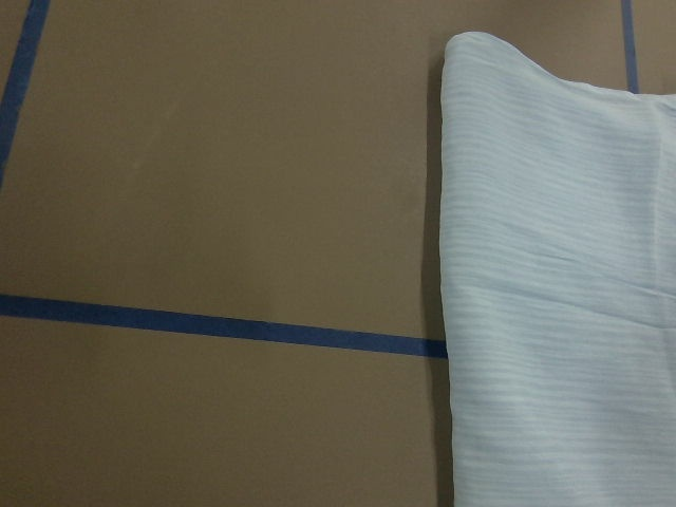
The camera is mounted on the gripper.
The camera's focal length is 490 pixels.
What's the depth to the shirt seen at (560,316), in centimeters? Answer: About 29.4 centimeters.
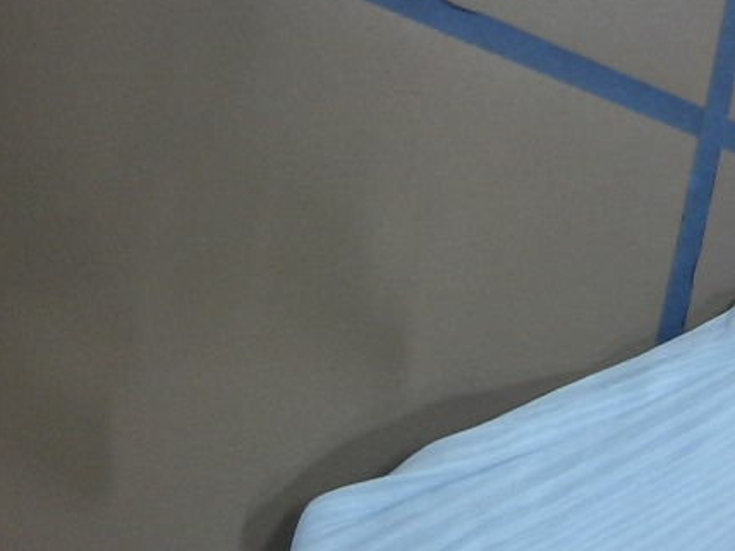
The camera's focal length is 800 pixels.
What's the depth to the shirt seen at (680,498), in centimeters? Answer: About 22.9 centimeters.
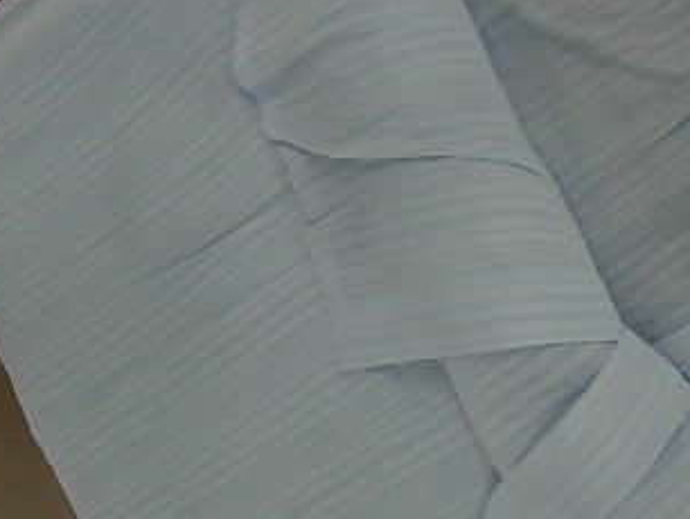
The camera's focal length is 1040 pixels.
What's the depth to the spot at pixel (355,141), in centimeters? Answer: About 37.3 centimeters.
